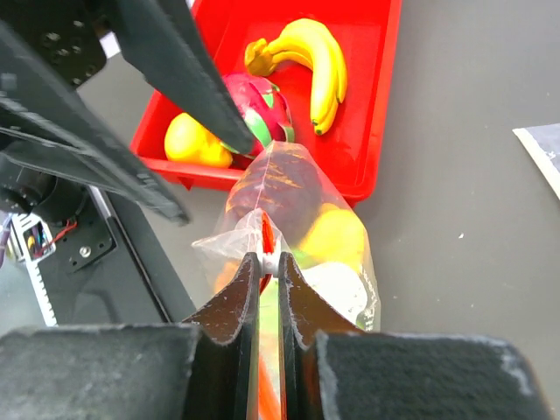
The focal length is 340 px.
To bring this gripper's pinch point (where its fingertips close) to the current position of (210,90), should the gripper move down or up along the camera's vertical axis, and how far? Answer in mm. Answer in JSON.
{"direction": "up", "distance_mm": 66}

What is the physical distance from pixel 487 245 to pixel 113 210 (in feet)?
1.58

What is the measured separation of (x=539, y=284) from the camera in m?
0.36

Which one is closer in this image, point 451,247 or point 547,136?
point 451,247

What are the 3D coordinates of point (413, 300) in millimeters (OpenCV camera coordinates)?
(147, 96, 375)

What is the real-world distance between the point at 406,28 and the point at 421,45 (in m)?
0.04

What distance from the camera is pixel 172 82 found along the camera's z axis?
0.14 meters

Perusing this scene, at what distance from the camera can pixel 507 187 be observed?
0.41 m

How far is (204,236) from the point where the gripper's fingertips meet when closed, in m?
0.31

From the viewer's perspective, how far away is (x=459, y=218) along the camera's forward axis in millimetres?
401

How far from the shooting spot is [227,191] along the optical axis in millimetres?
456

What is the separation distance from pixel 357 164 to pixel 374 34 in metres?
0.23

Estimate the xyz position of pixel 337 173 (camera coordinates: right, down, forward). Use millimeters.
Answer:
(74, -51, 444)

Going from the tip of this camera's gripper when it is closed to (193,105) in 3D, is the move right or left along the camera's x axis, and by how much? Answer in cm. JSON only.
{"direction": "left", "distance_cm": 3.3}

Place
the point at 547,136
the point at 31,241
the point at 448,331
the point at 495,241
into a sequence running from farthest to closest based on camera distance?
the point at 31,241 > the point at 547,136 > the point at 495,241 > the point at 448,331

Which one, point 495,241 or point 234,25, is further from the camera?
point 234,25

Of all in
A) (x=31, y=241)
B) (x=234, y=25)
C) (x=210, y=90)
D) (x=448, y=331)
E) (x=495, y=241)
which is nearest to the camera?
(x=210, y=90)

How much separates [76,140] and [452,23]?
0.59m

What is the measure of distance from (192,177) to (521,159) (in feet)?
1.31

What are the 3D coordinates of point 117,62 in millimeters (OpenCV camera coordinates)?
(-283, -262, 592)

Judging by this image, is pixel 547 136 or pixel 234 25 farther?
pixel 234 25

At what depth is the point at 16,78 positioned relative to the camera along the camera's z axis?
0.09m

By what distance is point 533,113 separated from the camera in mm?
438

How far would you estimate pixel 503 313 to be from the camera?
35.6 centimetres

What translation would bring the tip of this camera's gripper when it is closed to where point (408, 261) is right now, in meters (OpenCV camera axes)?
(0.150, 0.035, 0.242)

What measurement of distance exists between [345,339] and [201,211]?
0.44m

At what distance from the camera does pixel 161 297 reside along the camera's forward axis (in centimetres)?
42.4
